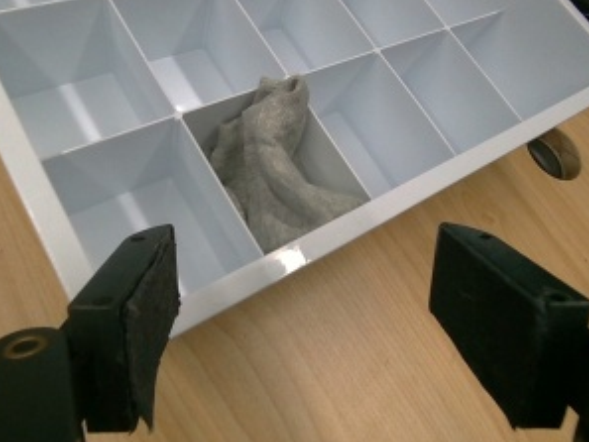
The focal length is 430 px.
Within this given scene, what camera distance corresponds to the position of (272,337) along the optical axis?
21.4cm

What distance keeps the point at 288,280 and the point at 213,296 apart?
10.2cm

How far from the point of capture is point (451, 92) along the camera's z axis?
0.276 m

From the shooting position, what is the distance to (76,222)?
202 mm

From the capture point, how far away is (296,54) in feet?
0.942

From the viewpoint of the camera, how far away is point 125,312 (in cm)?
6.5

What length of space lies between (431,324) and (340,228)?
0.122 m

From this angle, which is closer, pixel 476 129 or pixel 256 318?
pixel 256 318

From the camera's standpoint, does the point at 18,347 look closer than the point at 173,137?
Yes

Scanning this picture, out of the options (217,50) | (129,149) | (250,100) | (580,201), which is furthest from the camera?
(580,201)

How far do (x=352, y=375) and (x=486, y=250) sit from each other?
15.4 cm

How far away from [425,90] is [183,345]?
0.722ft

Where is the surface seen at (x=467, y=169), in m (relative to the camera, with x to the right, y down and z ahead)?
(0.072, -0.022, 0.184)

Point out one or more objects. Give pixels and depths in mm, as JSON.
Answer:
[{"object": "crumpled grey cloth", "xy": [270, 171], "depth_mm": 190}, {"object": "white divided tray", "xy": [28, 183], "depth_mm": 125}]

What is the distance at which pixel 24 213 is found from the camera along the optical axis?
7.83 inches

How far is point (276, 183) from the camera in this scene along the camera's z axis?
0.188m

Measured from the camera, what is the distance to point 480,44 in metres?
0.300

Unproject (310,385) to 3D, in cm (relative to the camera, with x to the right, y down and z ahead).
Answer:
(0.7, 8.0, 21.1)
